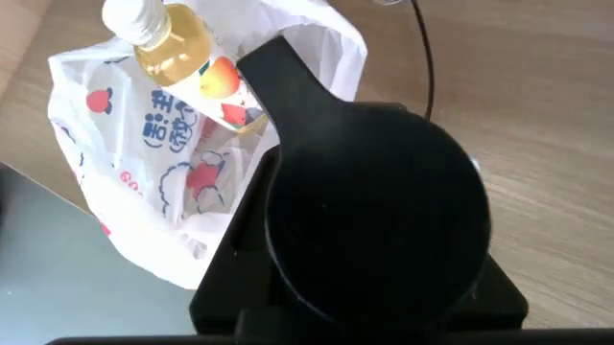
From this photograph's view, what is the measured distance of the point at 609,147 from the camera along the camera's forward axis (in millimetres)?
251

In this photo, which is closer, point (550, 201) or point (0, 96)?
point (550, 201)

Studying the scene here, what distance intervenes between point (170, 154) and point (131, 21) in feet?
0.59

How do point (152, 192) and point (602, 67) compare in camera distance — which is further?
point (152, 192)

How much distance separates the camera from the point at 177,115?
1.214 feet

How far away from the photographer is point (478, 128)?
0.936ft

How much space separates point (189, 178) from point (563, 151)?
0.38m

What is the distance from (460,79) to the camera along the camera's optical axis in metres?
0.30

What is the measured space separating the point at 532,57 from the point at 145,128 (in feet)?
1.33

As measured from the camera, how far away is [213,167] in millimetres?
373

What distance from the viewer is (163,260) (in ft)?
0.90

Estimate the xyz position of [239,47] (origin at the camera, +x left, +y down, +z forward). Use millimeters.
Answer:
(82, -152, 385)

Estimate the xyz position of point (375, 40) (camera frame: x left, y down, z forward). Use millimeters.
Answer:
(-76, -142, 341)

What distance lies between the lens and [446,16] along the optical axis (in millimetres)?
325

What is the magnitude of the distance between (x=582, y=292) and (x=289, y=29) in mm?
375

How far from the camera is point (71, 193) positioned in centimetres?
41.4

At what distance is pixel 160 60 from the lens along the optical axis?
240mm

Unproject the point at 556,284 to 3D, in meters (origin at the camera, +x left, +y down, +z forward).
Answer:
(-0.195, 0.089, 0.239)

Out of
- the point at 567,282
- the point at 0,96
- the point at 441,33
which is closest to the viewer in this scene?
the point at 567,282

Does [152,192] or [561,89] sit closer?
[561,89]

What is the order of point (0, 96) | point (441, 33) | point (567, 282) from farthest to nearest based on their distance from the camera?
point (0, 96)
point (441, 33)
point (567, 282)

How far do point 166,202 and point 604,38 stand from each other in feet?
1.50

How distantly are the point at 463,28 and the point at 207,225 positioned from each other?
33.7 centimetres
